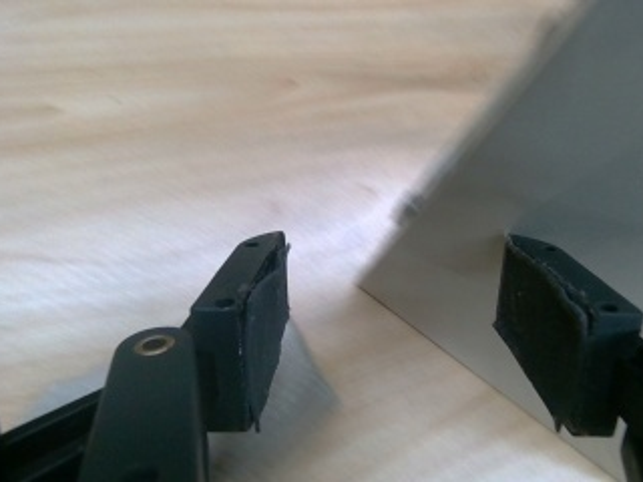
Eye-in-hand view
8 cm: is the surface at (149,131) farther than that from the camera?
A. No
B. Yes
B. Yes
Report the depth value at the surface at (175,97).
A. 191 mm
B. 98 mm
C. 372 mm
A. 191 mm
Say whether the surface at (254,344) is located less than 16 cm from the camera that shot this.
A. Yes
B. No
A. Yes
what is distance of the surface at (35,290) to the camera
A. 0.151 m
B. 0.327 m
A. 0.151 m
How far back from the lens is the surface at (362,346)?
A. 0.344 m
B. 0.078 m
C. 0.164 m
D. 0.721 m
C. 0.164 m
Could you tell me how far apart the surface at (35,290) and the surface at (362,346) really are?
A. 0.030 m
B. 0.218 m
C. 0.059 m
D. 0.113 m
D. 0.113 m
